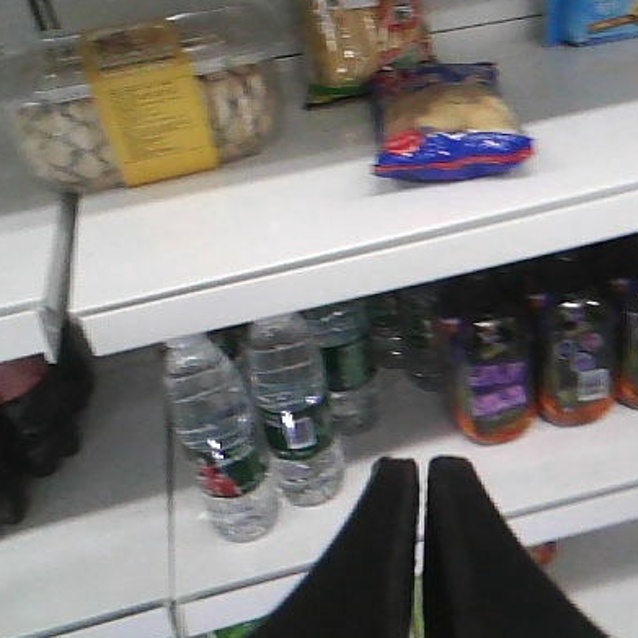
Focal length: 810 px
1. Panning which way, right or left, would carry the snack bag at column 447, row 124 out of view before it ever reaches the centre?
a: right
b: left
b
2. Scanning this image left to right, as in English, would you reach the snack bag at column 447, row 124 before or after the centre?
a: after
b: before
a
